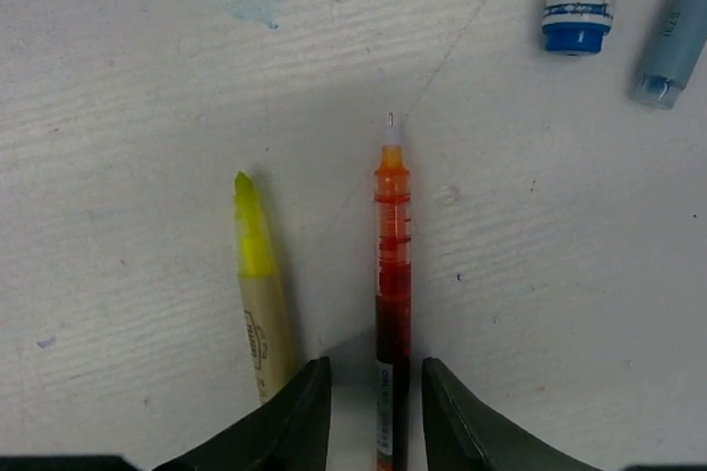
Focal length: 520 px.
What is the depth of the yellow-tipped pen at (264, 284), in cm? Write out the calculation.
Actual size ≈ 1.1 cm
Edges: (241, 289), (281, 281)
Size in pixels = sqrt((281 - 241)^2 + (289 - 281)^2) = 41 px
Depth = focal length * actual size / size in pixels = 520 * 1.1 / 41 = 14.0 cm
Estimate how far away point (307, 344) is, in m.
0.149
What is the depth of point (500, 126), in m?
0.134
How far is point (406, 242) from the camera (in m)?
0.137
